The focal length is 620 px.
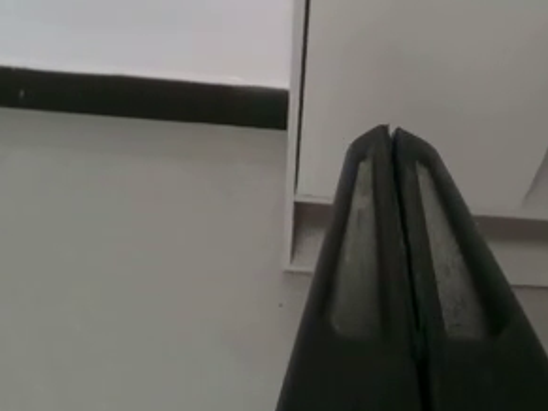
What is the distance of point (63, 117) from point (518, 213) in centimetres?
54.2

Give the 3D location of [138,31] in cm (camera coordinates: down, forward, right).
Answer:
(-19.9, 70.5, -15.2)

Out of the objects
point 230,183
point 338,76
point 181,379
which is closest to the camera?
point 338,76

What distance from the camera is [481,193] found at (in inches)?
21.45

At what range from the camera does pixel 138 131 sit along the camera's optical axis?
2.493 ft

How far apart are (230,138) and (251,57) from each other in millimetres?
102

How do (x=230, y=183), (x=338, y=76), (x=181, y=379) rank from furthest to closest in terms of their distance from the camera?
(x=230, y=183) → (x=181, y=379) → (x=338, y=76)

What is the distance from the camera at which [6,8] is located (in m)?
0.70

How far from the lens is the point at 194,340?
610 millimetres

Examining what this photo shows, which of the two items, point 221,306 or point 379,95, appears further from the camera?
point 221,306

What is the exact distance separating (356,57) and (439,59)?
0.203 feet

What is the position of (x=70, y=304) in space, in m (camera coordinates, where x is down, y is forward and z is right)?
(0.096, 0.632, -0.198)

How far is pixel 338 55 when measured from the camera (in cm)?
44.5

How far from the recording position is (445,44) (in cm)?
43.0

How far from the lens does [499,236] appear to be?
67.6 centimetres

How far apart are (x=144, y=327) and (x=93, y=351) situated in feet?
0.16

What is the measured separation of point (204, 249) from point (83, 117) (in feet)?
0.79

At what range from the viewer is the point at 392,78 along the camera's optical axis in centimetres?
45.7

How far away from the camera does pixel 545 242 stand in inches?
26.63

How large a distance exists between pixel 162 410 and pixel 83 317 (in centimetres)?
12.5

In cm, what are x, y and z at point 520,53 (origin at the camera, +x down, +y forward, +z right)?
(-11.3, 43.0, 18.3)

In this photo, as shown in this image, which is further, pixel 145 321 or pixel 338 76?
pixel 145 321

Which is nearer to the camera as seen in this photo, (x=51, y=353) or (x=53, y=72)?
(x=51, y=353)
